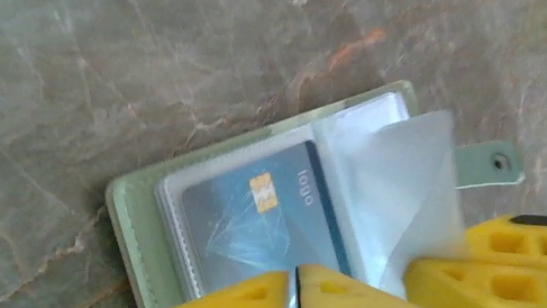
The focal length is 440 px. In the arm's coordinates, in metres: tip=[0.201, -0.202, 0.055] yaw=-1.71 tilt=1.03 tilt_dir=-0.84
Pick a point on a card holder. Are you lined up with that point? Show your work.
Card holder: pixel (134, 236)
Spot straight below the gripper: (192, 280)
Error right in the image: about -0.015 m
Error up in the image: about 0.011 m
Image right, in the arm's axes = (cos(yaw), sin(yaw)) = (cos(-1.71), sin(-1.71)) = (-0.139, -0.990)
Image up, in the arm's axes = (-sin(yaw), cos(yaw)) = (0.990, -0.139)
Move = error right * image right + error up * image up = -0.015 * (-0.139, -0.990) + 0.011 * (0.990, -0.139) = (0.013, 0.013) m
Goal = tip + move = (0.201, -0.202) + (0.013, 0.013) = (0.214, -0.189) m
Length of the move = sqrt(0.013^2 + 0.013^2) = 0.018 m
Lined up (within 0.02 m)? 0.018 < 0.02, so yes
